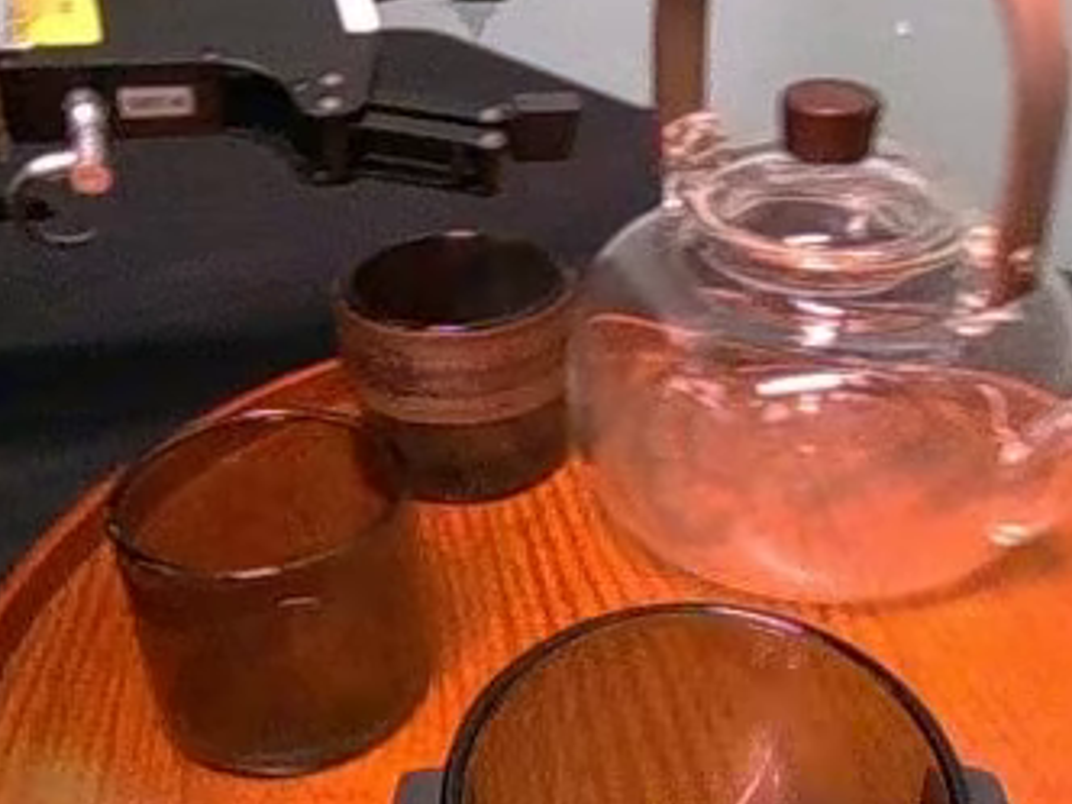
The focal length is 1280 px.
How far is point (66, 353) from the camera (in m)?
0.48
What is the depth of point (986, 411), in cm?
31.3
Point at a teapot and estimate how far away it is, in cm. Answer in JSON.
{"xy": [828, 402], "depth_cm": 31.3}
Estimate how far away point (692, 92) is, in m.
0.37
